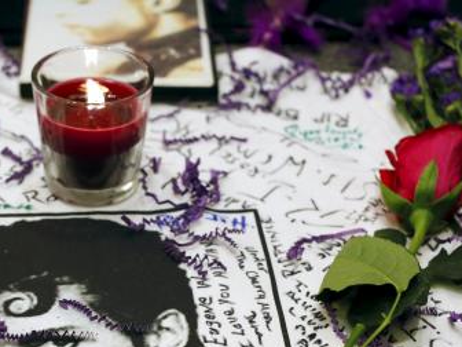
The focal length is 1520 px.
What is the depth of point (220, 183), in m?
0.836
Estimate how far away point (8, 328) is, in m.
0.752
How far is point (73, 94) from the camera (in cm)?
82.1
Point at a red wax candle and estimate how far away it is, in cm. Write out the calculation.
Pixel: (92, 131)
Edge pixels: (91, 187), (94, 77)
Size in the image = √((94 − 91)² + (187 − 77)²) = 110 px
Real size ≈ 5.8 cm
Depth = focal length × real size / size in the image = 1520 × 5.8 / 110 = 80.1 cm
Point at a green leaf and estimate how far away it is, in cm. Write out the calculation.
Pixel: (370, 266)
Edge pixels: (327, 271), (415, 260)
Size in the image = √((415 − 327)² + (271 − 260)²) = 89 px
Real size ≈ 4.3 cm
Depth = focal length × real size / size in the image = 1520 × 4.3 / 89 = 73.4 cm
